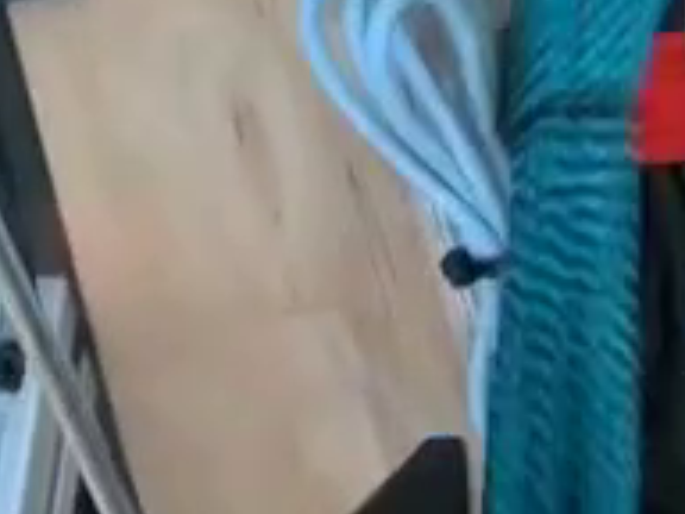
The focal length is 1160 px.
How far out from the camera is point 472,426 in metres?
0.223

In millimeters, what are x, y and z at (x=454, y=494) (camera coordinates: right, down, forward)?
(9, 19, 90)

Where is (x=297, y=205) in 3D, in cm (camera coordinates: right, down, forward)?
(-0.8, -1.0, 22.1)

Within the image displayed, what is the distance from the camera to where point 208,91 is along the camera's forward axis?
0.713 ft

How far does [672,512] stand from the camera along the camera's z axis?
86 millimetres

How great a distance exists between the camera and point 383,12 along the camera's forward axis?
18.8 centimetres

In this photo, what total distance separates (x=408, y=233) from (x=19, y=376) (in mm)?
87

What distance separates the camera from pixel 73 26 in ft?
0.719

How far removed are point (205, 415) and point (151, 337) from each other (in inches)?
0.78

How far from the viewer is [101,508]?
249mm

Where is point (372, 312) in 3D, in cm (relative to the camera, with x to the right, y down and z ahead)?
(0.6, 1.1, 22.5)

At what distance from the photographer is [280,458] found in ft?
0.792

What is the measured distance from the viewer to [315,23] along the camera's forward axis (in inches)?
7.90

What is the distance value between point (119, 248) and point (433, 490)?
0.502ft

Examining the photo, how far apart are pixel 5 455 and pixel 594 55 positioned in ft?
0.578

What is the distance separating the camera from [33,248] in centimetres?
23.8

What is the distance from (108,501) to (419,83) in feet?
0.384
